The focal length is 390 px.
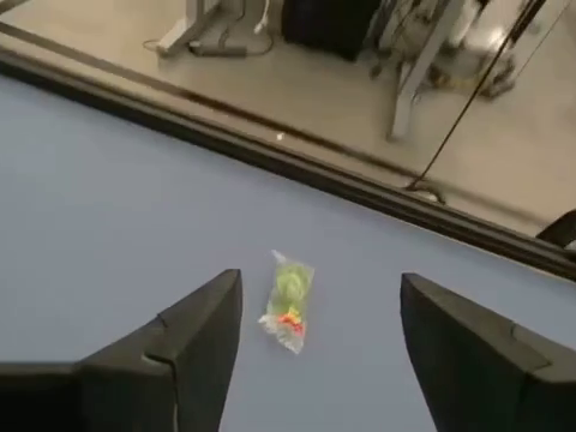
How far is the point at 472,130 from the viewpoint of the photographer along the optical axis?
2.150 metres

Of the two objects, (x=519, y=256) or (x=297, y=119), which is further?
(x=297, y=119)

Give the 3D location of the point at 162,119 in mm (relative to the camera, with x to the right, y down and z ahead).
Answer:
(-115, -88, 358)

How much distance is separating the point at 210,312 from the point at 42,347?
209mm

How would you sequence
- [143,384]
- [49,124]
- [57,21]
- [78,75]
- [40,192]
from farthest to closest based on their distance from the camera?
[57,21], [78,75], [49,124], [40,192], [143,384]

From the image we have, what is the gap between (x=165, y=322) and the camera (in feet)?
0.237

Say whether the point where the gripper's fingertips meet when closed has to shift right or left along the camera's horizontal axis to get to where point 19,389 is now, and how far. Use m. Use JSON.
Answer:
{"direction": "left", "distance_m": 0.035}

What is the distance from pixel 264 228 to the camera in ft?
1.066

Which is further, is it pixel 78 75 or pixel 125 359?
pixel 78 75

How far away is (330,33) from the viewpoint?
224.4 cm

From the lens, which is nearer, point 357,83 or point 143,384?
point 143,384

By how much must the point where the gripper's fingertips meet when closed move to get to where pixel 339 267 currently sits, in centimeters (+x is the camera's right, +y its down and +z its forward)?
(3.1, 2.3, 20.9)

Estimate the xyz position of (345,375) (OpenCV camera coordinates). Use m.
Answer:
(0.039, 0.108, 0.263)

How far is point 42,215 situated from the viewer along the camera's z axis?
11.12 inches

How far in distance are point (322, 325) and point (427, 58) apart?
1985mm

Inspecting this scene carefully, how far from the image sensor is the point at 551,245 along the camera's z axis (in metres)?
0.377

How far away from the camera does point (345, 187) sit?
0.369 meters

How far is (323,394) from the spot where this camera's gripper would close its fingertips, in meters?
0.172

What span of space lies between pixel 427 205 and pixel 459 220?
0.032 metres

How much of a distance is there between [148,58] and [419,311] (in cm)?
208.3

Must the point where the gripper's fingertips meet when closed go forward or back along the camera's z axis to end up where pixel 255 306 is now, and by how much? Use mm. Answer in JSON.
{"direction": "forward", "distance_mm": 170}

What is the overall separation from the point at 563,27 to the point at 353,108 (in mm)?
3016

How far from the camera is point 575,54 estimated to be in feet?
10.971

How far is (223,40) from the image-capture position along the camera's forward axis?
2132 millimetres

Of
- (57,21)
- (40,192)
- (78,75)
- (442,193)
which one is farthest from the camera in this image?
(57,21)

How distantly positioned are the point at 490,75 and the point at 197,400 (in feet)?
9.865

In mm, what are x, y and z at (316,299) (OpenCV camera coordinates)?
(21, 63, 295)
